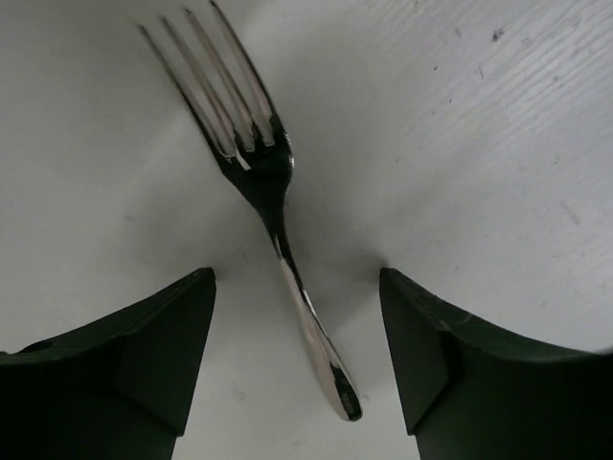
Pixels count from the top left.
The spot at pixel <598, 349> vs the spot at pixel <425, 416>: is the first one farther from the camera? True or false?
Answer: True.
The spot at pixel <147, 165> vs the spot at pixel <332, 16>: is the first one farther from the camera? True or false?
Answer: True.
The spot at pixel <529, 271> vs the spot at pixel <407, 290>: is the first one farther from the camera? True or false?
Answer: True.
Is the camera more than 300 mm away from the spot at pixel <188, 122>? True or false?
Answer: False.
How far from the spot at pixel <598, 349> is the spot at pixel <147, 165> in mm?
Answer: The straight-line distance between the spot at pixel <147, 165> and the spot at pixel <598, 349> is 206 mm.
